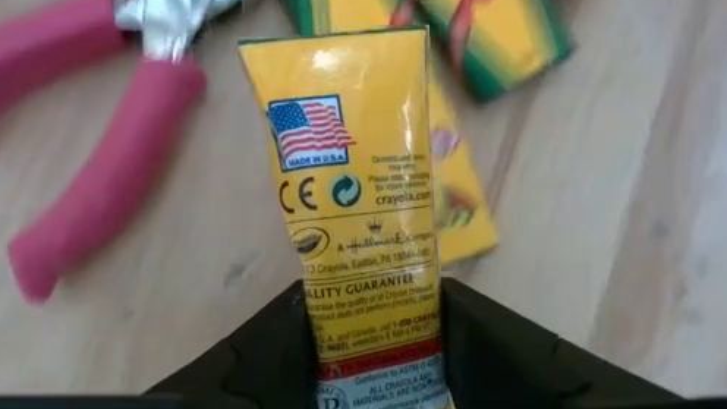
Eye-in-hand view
**Question:** How far off is the surface at [598, 408] from whoever took this picture? Use cm. No need to be exact. Return JSON.
**Answer:** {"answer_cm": 5}

**Question:** What's the additional depth of the surface at [595, 181] compared with the yellow crayon box at [361, 179]? Use cm. No need to be exact. Return JSON.
**Answer:** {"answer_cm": 7}

**Question:** Determine whether the surface at [157, 229] is positioned at a distance of less than 33 cm from the camera. Return JSON.
**Answer:** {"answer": true}

